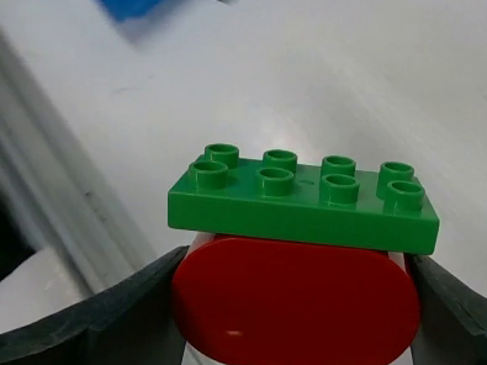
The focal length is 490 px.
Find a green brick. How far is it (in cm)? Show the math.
Position in the image: (276, 197)
Edge pixels: (175, 183), (434, 211)
Apparent size = √((434 - 175)² + (211 - 183)²) = 261 px
Physical size ≈ 6.2 cm
Distance from the camera = focal length · physical size / apparent size = 490 · 6.2 / 261 = 11.6 cm
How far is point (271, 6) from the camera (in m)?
0.435
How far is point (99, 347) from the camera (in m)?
0.083
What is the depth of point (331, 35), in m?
0.416
